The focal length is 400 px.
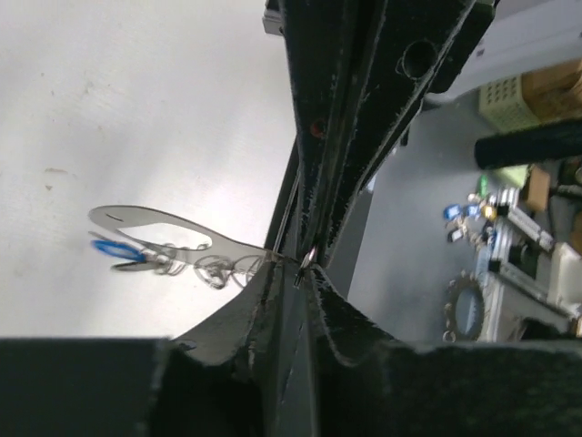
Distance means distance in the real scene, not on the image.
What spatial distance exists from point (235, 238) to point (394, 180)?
300 millimetres

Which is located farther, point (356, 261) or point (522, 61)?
point (356, 261)

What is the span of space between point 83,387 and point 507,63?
0.49 m

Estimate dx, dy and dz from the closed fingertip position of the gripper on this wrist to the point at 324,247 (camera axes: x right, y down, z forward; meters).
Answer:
(0.011, -0.010, -0.009)

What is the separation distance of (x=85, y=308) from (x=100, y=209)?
0.09m

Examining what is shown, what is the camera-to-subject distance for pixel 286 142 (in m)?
0.51

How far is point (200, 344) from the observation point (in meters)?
0.07

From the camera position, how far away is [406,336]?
2.095 feet

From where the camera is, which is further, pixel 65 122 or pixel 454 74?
pixel 65 122

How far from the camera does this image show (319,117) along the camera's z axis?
4.58 inches

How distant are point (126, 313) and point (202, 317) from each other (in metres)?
0.08

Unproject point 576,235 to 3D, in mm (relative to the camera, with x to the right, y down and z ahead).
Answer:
(2356, 139, 3190)

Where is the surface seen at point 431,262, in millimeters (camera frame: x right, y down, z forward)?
(247, 77, 687)

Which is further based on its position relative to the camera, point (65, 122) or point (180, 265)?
point (180, 265)

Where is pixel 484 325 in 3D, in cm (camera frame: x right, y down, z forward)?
(38.9, 21.5, 78.2)

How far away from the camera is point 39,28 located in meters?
0.36

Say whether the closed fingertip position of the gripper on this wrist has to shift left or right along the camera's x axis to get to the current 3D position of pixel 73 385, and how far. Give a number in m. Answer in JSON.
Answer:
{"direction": "left", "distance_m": 0.018}

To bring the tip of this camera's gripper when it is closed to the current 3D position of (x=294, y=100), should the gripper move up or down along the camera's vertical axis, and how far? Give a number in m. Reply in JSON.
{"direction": "up", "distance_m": 0.054}

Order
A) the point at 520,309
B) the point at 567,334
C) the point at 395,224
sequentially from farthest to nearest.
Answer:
1. the point at 567,334
2. the point at 520,309
3. the point at 395,224

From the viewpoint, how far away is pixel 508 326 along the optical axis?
0.85m

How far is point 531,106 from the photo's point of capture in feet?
2.39

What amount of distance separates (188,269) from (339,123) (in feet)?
1.13

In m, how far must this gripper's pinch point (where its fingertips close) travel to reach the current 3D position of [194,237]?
0.30

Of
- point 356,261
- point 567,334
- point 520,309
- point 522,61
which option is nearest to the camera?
point 522,61

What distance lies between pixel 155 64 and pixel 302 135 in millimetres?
357

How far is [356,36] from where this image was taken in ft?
0.34

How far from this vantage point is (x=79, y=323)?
0.36 m
